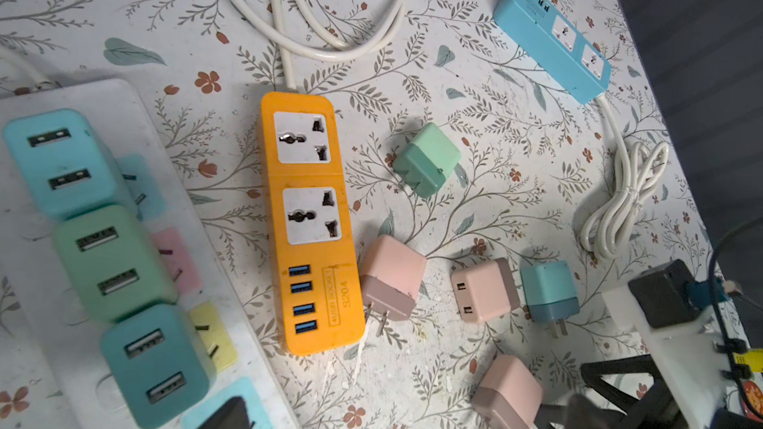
Query: how wide the mint-green cube plug seen at (426,159) is?
Result: About 51 millimeters.
Query: Which is nearer to us in this shot, the blue plastic power strip seen at (550,40) or the long orange plastic power strip seen at (309,224)?
Result: The long orange plastic power strip sits closer.
Query: What's the end-to-end length of the mint-green seated plug seen at (115,261)?
Result: Best guess, 42 millimeters.
Query: Give me the range from the camera to the white plastic power strip seen at (28,261).
Result: Roughly 159 millimeters from the viewpoint.
Query: Compare the light teal seated plug seen at (66,159) with the mint-green cube plug seen at (426,159): which one is closer to the camera?
Result: The light teal seated plug is closest.
